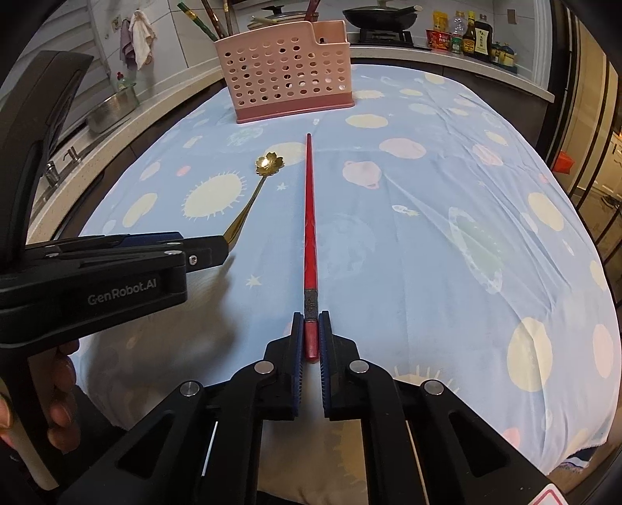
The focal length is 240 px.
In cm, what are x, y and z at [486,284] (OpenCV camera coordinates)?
(11.0, 1.5, 12.3)

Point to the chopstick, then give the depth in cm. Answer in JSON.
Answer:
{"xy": [310, 217], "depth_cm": 16.9}

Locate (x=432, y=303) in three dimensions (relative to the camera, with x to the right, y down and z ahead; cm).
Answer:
(6.8, 2.4, 12.3)

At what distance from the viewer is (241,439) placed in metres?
0.044

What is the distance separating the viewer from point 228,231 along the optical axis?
176 mm

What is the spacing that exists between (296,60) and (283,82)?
0.128 feet

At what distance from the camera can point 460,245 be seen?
0.467ft

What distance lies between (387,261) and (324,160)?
126 mm

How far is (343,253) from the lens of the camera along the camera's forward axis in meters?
0.151

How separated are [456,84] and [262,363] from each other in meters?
0.662

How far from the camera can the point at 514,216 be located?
0.494ft

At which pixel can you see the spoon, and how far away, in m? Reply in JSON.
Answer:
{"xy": [256, 185], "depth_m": 0.207}

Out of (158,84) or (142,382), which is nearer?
(142,382)

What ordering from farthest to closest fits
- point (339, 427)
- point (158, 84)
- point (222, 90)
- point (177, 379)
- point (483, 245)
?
point (158, 84) → point (222, 90) → point (483, 245) → point (177, 379) → point (339, 427)

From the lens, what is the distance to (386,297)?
130 mm

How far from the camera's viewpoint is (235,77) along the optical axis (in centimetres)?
26.0

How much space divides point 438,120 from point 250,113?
0.905 feet

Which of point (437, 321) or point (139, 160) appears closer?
point (437, 321)

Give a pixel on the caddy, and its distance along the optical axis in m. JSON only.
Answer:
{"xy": [287, 70], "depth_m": 0.253}

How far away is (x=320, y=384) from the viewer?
10.7 cm
